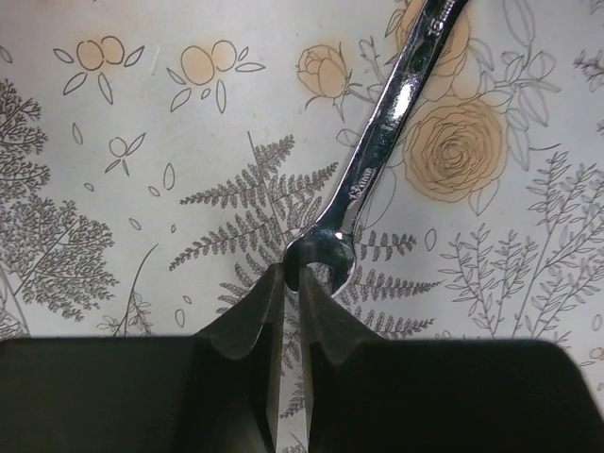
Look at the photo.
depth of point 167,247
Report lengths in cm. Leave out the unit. 14.7
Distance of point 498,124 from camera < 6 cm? no
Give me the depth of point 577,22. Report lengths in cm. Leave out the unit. 12.8
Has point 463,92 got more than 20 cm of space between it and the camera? no
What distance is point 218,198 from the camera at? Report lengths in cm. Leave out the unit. 14.2
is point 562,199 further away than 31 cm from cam no
